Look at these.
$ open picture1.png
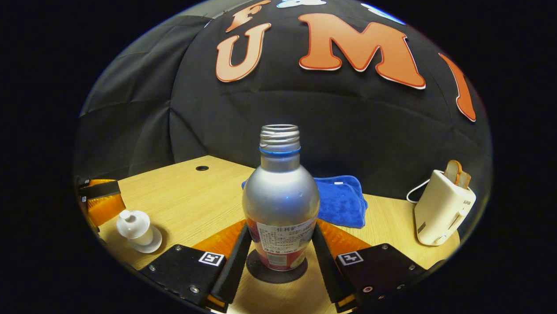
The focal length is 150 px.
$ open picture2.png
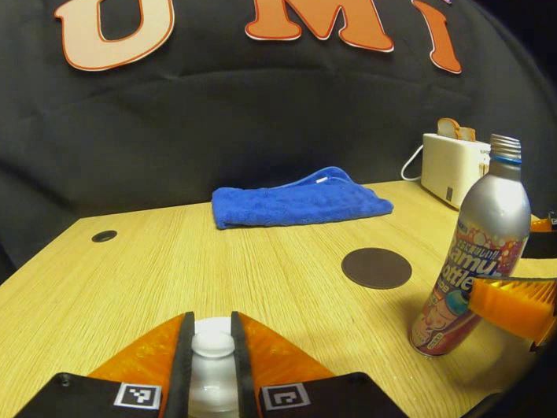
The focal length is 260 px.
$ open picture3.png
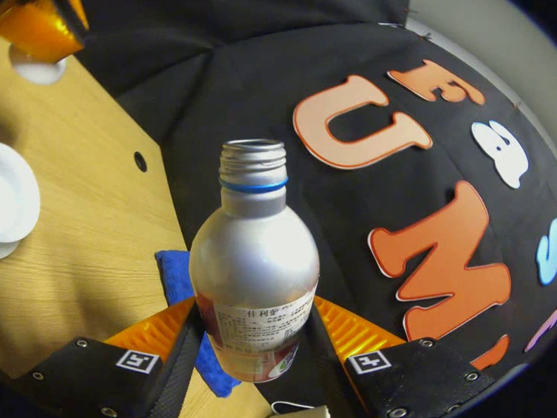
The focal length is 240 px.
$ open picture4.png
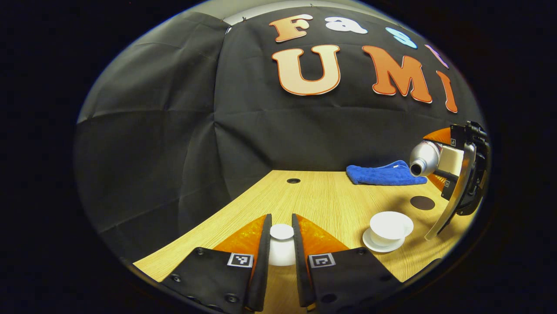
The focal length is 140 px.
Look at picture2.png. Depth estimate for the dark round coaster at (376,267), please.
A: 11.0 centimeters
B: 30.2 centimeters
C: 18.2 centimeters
B
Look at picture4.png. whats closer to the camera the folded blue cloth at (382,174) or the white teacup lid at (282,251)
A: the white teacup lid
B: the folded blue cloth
A
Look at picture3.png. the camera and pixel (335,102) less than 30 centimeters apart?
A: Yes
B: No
B
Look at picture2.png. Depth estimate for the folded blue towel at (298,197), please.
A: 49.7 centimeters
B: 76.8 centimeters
A
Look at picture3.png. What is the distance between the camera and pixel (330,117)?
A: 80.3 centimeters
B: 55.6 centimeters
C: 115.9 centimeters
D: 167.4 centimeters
B
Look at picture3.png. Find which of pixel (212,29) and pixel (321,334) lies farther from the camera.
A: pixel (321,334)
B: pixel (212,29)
B
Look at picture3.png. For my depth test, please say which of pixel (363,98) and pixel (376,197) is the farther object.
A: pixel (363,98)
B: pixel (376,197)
A
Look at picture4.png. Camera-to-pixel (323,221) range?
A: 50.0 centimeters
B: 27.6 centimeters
B
